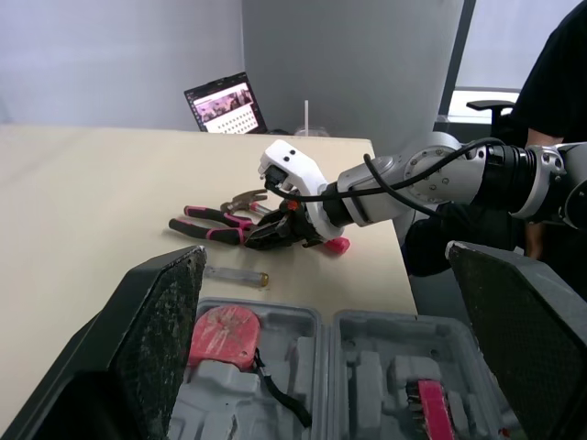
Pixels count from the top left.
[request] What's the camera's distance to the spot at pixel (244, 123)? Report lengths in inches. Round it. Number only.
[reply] 40
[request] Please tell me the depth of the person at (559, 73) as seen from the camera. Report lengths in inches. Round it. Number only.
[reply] 32
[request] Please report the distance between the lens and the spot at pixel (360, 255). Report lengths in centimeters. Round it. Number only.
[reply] 41
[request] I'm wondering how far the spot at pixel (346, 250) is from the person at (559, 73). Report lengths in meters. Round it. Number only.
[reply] 0.78
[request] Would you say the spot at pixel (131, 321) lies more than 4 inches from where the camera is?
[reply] no
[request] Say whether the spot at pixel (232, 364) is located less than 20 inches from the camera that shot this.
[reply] yes
